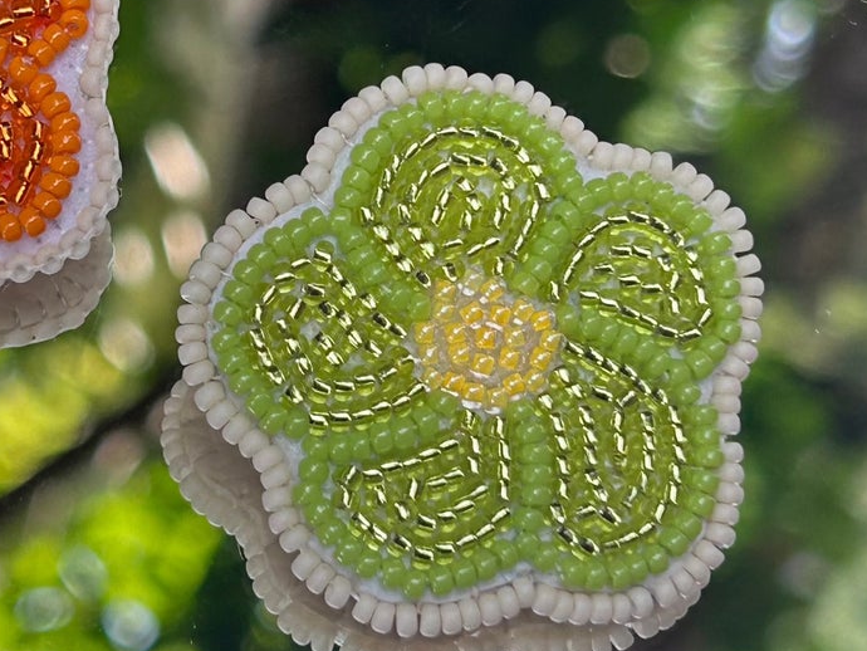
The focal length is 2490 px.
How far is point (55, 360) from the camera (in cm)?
20.0
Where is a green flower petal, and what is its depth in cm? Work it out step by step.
Pixel: (447, 191)
Edges: (346, 250), (557, 132)
Apparent size = sqrt((557 - 346)**2 + (250 - 132)**2) = 242 px
Physical size ~ 1.8 cm
Distance = focal length * physical size / apparent size = 2490 * 1.8 / 242 = 18.5 cm
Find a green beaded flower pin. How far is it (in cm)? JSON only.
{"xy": [469, 381], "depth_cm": 18.7}
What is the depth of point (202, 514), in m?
0.20
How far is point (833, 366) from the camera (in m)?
0.21
